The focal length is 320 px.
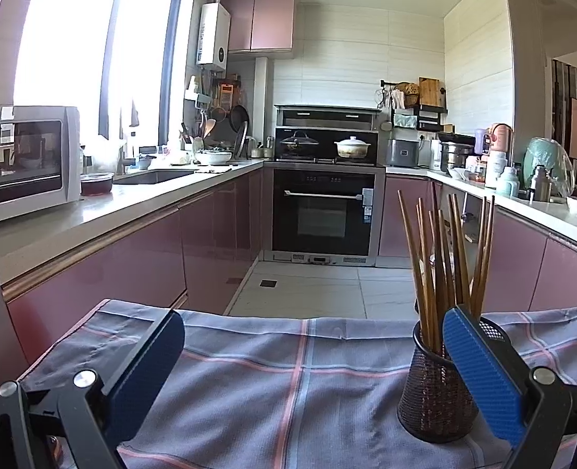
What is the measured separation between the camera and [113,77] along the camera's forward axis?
1.434m

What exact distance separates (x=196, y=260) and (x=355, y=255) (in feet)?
4.982

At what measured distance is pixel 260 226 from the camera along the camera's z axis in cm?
243.5

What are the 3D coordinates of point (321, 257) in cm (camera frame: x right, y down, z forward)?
(25.2, 18.0, 248.5)

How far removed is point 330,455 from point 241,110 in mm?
2788

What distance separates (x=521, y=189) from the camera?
1.235m

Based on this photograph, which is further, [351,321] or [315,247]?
[315,247]

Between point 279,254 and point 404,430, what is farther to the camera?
point 279,254

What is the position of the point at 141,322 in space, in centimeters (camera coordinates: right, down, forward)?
(-19.7, 11.8, 38.8)

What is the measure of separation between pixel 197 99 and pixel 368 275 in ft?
5.849

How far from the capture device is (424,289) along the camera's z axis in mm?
265

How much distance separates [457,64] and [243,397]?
2.801 meters

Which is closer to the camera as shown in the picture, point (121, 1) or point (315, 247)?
point (121, 1)

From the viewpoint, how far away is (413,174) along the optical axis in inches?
85.20

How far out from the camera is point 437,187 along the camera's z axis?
2.071 m

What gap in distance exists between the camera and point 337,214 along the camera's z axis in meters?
2.375

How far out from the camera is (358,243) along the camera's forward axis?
241.5 cm

